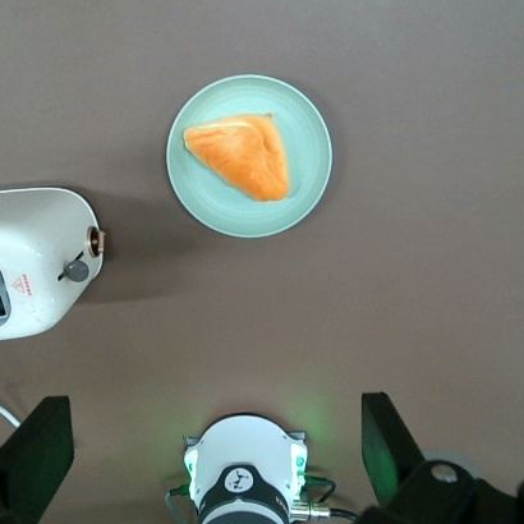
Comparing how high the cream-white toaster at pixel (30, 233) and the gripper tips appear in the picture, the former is higher.
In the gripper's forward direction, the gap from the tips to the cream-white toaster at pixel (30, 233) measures 34.6 cm.
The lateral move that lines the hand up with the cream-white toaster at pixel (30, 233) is 21.8 cm to the left.
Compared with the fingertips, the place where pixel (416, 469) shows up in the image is lower.
